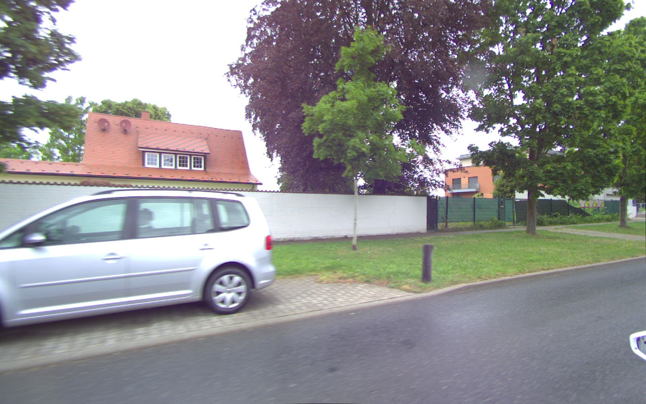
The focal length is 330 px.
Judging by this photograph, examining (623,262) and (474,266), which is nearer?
(474,266)

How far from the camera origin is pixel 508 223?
70.8 ft

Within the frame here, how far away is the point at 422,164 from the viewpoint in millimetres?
16952

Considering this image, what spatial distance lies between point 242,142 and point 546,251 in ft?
90.1

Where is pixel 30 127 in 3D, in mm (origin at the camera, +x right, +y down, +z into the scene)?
(-5242, -1314, 5882)

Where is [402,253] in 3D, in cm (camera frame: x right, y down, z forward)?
(216, 131, 926)

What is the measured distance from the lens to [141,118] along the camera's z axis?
1120 inches

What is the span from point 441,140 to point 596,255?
9.39m

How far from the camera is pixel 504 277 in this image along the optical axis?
6.87 meters

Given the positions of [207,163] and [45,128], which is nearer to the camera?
[45,128]

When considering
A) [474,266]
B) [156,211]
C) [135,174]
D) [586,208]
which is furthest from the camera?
[586,208]

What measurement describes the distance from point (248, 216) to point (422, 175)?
14.2m

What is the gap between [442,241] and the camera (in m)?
12.4

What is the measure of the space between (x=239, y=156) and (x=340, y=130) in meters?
23.1

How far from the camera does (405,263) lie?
25.1 ft

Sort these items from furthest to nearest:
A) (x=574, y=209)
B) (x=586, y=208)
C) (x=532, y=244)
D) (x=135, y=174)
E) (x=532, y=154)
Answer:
(x=586, y=208)
(x=574, y=209)
(x=135, y=174)
(x=532, y=154)
(x=532, y=244)

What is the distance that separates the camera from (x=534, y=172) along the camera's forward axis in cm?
1385

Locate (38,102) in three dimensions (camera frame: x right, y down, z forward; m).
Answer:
(-5.52, -1.88, 6.38)

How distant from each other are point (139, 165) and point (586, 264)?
90.1 feet

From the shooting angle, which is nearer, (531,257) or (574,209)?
(531,257)

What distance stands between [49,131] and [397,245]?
936 centimetres

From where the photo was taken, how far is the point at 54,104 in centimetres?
622

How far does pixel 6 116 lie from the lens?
6.12m
